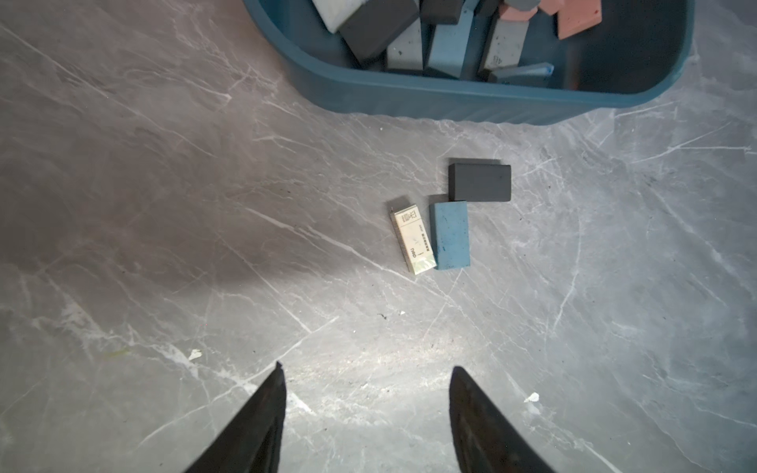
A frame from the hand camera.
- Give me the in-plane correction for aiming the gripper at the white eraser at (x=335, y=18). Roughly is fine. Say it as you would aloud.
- two centimetres left, thirteen centimetres up
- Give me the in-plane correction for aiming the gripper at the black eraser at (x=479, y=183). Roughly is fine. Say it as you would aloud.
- eight centimetres right, three centimetres up
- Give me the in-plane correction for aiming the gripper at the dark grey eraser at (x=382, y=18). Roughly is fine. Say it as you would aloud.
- one centimetre right, twelve centimetres up
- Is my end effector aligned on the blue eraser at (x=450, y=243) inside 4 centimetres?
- no
